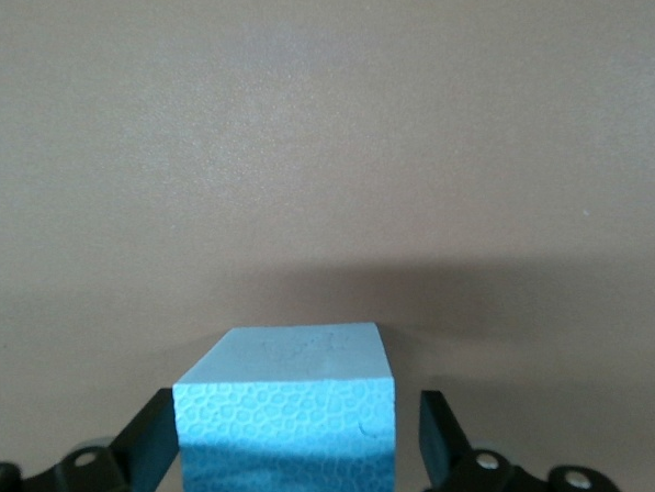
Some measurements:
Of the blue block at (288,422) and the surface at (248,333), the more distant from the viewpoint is the surface at (248,333).
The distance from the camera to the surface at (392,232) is 17 centimeters.
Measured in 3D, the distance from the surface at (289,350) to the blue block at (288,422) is 3 centimeters.
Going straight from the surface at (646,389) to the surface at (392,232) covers 12 centimeters.
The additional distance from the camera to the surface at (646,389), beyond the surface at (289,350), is 3 centimeters.
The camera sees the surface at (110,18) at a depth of 17 centimeters.
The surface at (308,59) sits 17 centimeters from the camera.
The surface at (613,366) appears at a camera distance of 17 centimeters.
